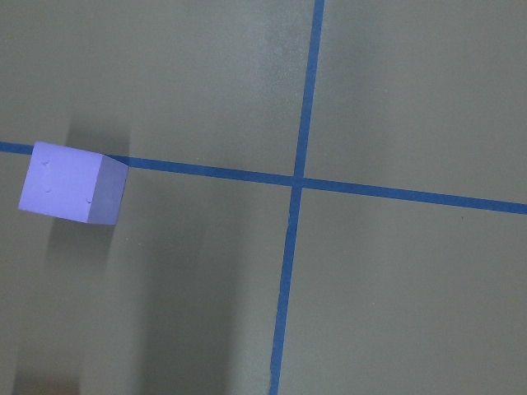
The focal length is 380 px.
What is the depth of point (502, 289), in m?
0.366
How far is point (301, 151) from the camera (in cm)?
38.3
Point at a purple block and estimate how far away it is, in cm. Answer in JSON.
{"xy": [74, 184], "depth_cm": 32.1}
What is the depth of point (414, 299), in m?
0.366
